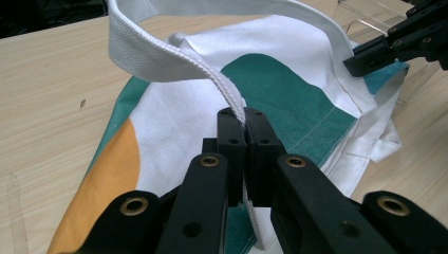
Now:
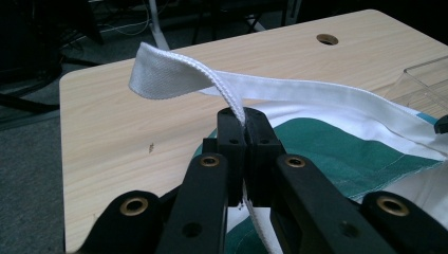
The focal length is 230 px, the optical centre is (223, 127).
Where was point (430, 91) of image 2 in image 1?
[363, 16]
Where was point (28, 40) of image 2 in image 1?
out of view
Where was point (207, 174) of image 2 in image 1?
on the gripper
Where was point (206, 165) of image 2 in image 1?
on the gripper
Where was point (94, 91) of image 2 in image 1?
[19, 57]
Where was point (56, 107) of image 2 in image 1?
hidden
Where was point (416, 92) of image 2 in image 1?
[352, 21]
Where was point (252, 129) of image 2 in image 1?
on the gripper
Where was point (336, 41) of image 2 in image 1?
out of view
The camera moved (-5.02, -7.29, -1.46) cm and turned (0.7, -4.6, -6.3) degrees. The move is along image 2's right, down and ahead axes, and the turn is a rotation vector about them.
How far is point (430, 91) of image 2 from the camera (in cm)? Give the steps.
Match in image 1: (363, 16)
Lens distortion: small
Corrected for the turn = (363, 16) rotated by (-0.7, 4.6, 6.3) degrees = (401, 31)
Disparity in y = 31 - 91 = -60 px
Pixels from centre = 31 - 127 = -96 px
Depth = (focal length * move down - pixels from centre * move ahead) / disparity = (230 * (-7.29) - (-96) * (-1.46)) / (-60) = (-1676.7 - 140.16) / (-60) = -1816.86 / (-60) = 30.3 cm
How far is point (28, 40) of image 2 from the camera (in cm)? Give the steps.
Match in image 1: out of view, so can't triangulate
Depth by eye ~ 112.3 cm
